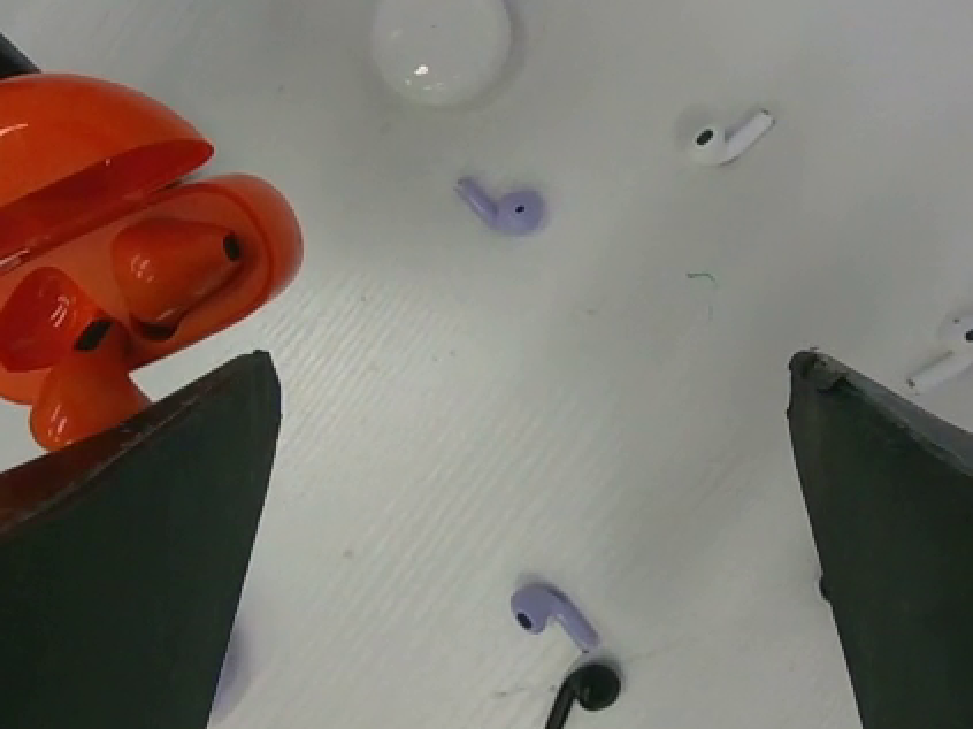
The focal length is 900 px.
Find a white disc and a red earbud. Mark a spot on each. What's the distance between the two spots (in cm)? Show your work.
White disc: at (442, 26), depth ≈ 31.5 cm
Red earbud: at (171, 265), depth ≈ 11.5 cm
Offset in the image plane ≈ 8.6 cm
Depth offset = 31.5 − 11.5 = 20.0 cm
Distance = √(offset in the image plane² + depth offset²) = √(8.6² + 20.0²) = 21.8 cm
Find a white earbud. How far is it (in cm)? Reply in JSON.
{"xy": [964, 334], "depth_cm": 30.0}
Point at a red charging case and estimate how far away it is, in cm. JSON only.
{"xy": [44, 164], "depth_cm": 10.5}
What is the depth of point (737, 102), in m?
0.313
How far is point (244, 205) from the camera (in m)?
0.121
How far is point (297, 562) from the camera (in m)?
0.322
